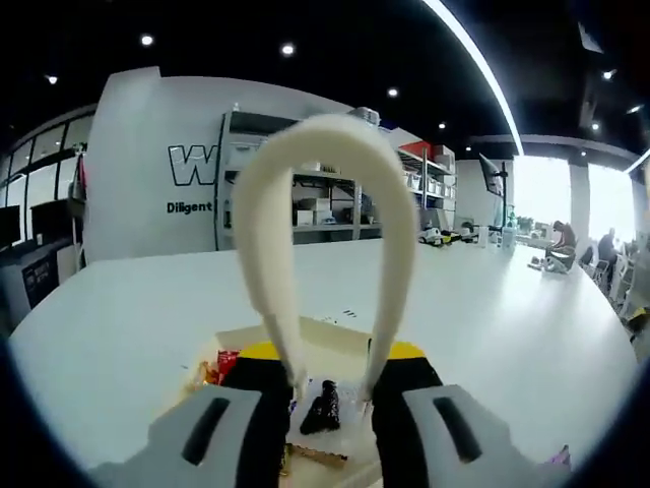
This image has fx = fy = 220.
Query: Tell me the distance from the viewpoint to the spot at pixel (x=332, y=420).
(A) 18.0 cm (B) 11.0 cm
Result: (B) 11.0 cm
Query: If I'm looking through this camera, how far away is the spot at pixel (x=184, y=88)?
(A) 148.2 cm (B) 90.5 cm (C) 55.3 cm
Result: (A) 148.2 cm
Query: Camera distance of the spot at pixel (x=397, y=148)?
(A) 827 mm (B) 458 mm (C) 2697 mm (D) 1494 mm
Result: (C) 2697 mm
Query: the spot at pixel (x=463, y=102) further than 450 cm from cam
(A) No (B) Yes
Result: (A) No
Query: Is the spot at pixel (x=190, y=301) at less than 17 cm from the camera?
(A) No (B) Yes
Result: (A) No
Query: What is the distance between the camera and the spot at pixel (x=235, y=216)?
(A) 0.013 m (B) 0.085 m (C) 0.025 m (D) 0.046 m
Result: (D) 0.046 m
